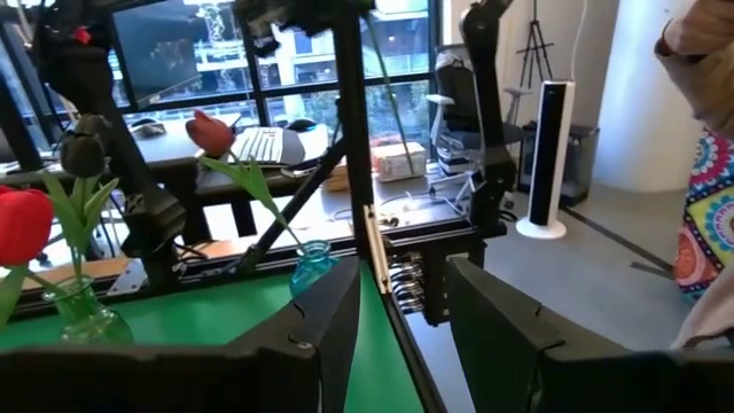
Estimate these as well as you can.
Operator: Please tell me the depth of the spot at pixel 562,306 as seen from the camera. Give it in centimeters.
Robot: 172
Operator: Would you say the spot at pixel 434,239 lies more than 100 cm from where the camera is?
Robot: No
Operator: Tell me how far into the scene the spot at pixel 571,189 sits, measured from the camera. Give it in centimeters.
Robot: 273
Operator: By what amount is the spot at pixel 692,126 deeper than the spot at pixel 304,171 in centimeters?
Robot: 152
